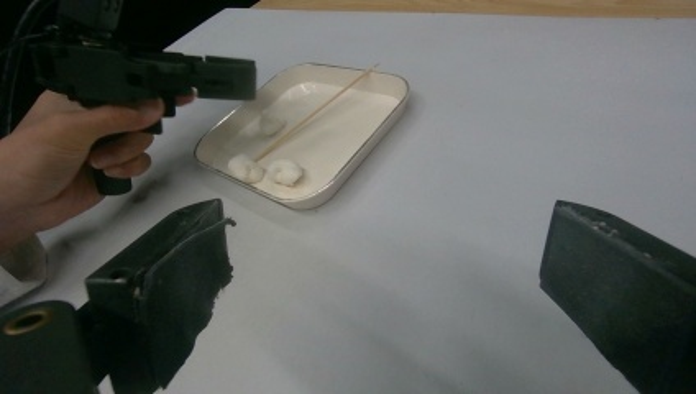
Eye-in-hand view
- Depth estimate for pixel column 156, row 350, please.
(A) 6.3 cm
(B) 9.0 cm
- (A)
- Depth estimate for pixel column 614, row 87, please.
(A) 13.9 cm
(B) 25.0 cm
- (B)
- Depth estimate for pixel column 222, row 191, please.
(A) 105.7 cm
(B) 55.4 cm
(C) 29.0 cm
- (C)
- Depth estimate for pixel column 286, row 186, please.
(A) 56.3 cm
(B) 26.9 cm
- (B)
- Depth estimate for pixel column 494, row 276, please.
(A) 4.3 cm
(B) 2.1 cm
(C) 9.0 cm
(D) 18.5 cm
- (D)
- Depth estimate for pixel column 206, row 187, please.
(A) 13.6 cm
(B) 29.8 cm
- (B)
